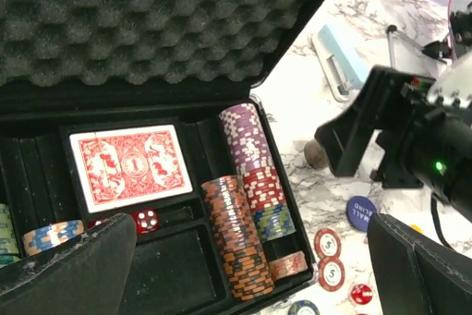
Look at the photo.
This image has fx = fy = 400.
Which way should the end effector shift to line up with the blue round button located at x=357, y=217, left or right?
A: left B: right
B
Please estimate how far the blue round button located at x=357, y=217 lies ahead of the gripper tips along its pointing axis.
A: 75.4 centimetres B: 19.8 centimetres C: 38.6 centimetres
B
